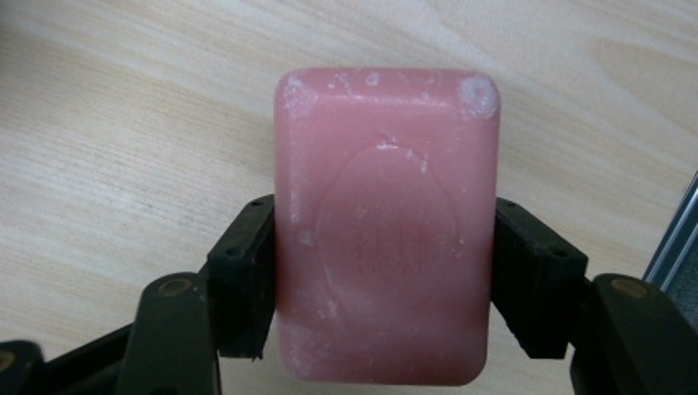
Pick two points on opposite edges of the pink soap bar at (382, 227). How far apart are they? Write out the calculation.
Actual span ≈ 4.8 cm
Edges: (277, 227), (493, 227)
Span in the image = 493 − 277 = 216 px
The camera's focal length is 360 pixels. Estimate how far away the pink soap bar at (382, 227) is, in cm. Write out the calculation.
Depth = focal length × actual span / span in the image = 360 × 4.8 / 216 = 8.0 cm
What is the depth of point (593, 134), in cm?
13.7
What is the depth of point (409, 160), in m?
0.076
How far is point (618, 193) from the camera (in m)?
0.140
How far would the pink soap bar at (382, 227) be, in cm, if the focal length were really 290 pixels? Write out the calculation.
Depth = focal length × actual span / span in the image = 290 × 4.8 / 216 = 6.4 cm
